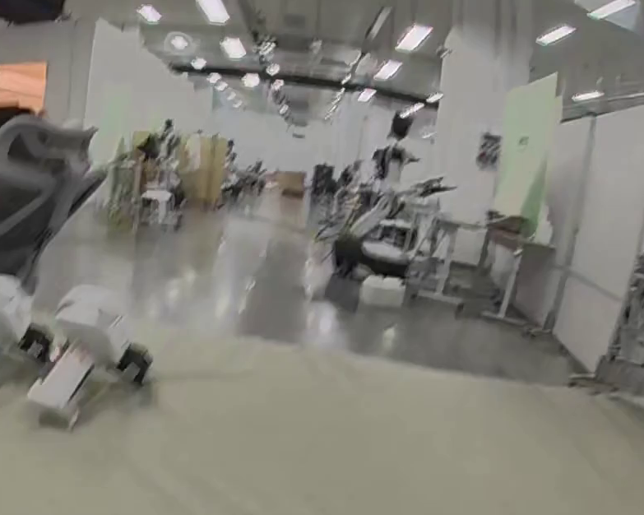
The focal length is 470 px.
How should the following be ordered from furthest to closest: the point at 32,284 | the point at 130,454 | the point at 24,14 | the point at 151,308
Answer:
the point at 24,14 → the point at 151,308 → the point at 32,284 → the point at 130,454

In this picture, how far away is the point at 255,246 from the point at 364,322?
2264 millimetres

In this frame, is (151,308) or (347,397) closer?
(347,397)

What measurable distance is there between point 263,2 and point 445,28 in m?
2.936

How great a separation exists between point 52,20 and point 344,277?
18.967 feet

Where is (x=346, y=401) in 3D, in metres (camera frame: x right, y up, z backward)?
(0.054, -0.269, -0.860)

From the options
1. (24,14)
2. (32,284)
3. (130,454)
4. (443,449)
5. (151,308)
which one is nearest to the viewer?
(130,454)

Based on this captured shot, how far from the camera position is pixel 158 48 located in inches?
270.86

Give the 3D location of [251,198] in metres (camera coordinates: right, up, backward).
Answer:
(-1.043, 0.900, -7.020)

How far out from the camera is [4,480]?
1.384ft

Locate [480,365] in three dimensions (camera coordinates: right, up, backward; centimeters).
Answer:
(97.2, -60.2, -268.9)

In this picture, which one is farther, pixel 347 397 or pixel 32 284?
pixel 32 284

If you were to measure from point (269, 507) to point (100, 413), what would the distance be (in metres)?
0.312

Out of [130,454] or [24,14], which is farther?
[24,14]

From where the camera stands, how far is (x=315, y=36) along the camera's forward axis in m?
7.569

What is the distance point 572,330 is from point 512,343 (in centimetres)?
47.2

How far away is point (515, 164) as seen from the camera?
13.753 ft

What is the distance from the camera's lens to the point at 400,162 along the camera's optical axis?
4091mm

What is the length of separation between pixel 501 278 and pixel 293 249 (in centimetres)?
229.0

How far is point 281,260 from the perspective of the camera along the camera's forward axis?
463.3 centimetres

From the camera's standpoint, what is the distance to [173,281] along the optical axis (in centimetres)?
331.9

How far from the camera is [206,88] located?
6993 millimetres

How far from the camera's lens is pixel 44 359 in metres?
0.702
